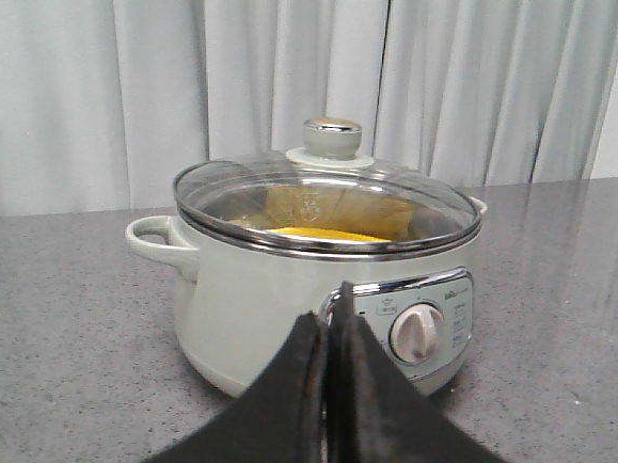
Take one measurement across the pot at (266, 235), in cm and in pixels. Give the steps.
True size ≈ 21.8 cm
Opposite edges: (149, 258), (472, 254)
Size in the image = sqrt((472 - 149)^2 + (258 - 254)^2) = 323 px
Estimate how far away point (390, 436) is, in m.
0.068
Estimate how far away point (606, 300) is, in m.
0.590
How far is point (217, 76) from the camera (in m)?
0.759
